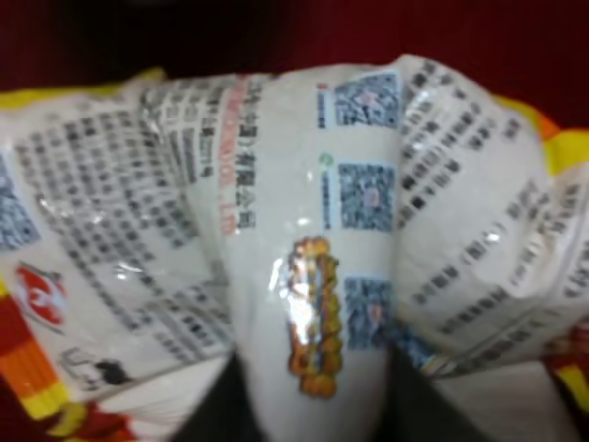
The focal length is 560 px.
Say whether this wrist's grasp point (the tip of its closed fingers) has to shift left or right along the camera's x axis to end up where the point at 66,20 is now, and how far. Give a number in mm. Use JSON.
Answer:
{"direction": "left", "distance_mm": 58}

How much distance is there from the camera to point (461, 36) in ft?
0.431

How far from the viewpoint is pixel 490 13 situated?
0.428 feet

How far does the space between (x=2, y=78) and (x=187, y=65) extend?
0.150ft

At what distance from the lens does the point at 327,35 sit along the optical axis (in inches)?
5.29

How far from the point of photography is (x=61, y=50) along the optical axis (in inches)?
5.45

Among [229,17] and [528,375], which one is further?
[229,17]

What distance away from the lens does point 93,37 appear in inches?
5.40

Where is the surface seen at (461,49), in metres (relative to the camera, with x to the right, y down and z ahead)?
(0.038, -0.040, 0.131)

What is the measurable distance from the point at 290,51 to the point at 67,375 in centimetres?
8.6

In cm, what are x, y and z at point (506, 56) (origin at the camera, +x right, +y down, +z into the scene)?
(4.9, -3.8, 13.1)

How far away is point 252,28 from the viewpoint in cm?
13.5

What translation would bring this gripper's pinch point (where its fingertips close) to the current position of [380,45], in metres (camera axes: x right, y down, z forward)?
(0.017, -0.071, 0.013)

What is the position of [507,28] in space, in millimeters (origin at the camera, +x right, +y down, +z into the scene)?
(49, -44, 130)

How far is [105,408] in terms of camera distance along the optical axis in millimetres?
106

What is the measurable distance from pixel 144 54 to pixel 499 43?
0.084m

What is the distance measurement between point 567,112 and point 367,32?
49 mm

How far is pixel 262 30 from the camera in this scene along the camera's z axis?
0.135 meters

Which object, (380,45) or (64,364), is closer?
(64,364)

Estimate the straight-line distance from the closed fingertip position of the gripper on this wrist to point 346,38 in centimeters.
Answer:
7.5

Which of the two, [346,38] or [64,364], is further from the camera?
[346,38]

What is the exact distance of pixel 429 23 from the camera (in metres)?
0.132

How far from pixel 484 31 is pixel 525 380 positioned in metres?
0.078

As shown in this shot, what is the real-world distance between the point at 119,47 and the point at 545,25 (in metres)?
0.100
